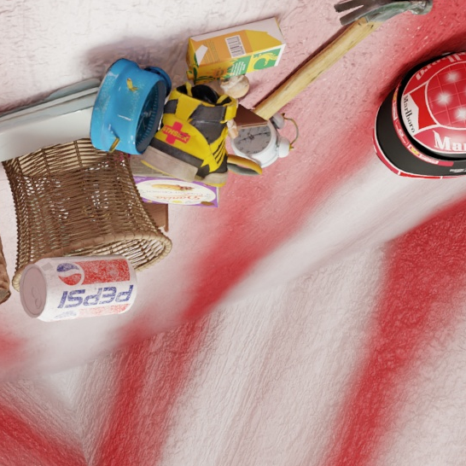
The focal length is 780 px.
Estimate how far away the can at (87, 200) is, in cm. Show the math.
Edges: (46, 204), (138, 200)
Actual span ~ 15.4 cm
Apparent span = sqrt((138 - 46)**2 + (204 - 200)**2) = 92 px
Depth = focal length * actual span / apparent span = 780 * 15.4 / 92 = 130.6 cm
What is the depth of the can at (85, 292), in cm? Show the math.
Edges: (19, 292), (137, 281)
Actual span ~ 15.0 cm
Apparent span = sqrt((137 - 19)**2 + (292 - 281)**2) = 119 px
Depth = focal length * actual span / apparent span = 780 * 15.0 / 119 = 98.3 cm
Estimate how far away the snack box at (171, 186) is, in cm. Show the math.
Edges: (132, 173), (218, 205)
Actual span ~ 15.1 cm
Apparent span = sqrt((218 - 132)**2 + (205 - 173)**2) = 92 px
Depth = focal length * actual span / apparent span = 780 * 15.1 / 92 = 128.0 cm
